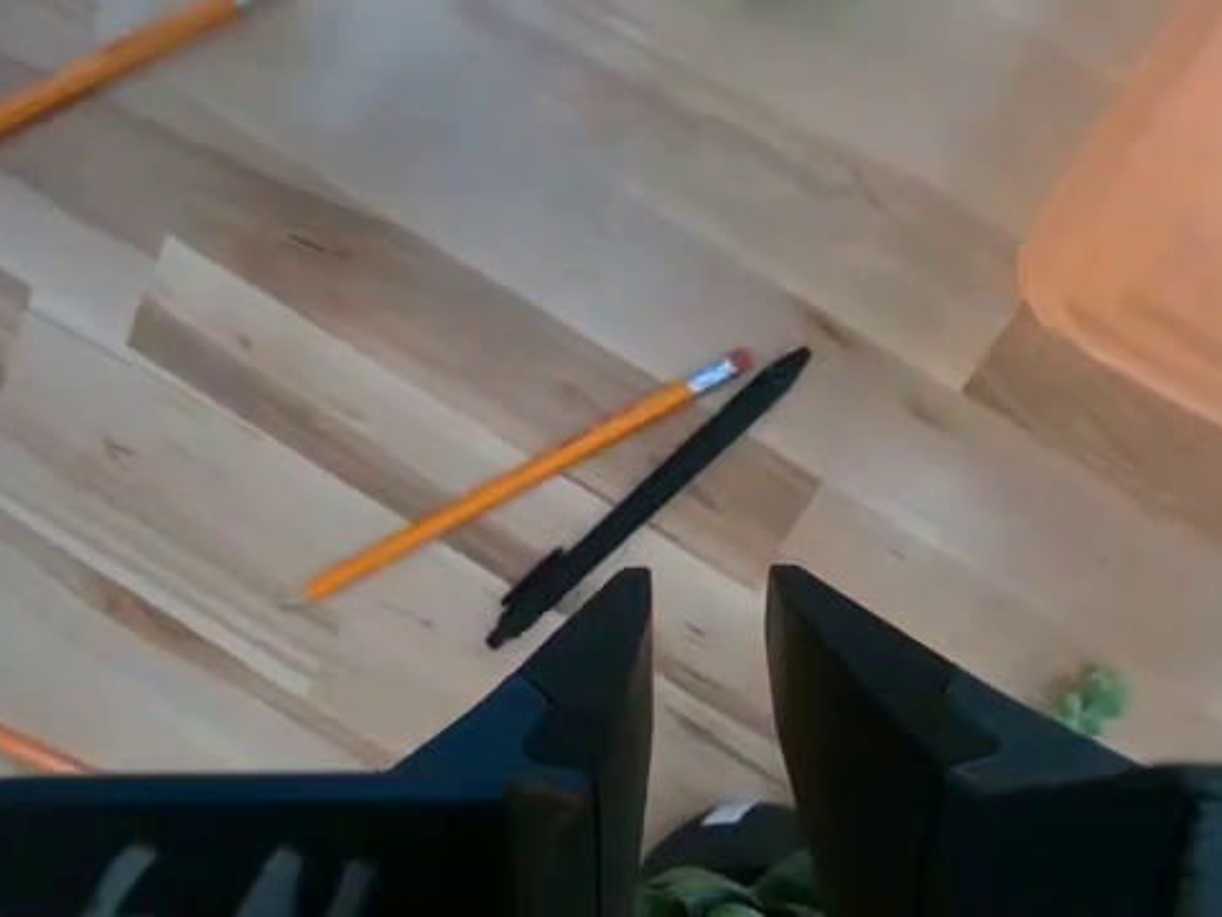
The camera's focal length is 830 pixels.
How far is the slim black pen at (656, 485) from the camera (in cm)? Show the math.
Physical size ≈ 14.6 cm
Edges: (487, 638), (806, 350)
Size in pixels = sqrt((806 - 487)^2 + (638 - 350)^2) = 430 px
Depth = focal length * physical size / size in pixels = 830 * 14.6 / 430 = 28.2 cm
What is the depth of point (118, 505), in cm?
30.5
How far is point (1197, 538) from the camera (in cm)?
24.3
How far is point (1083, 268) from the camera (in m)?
0.230
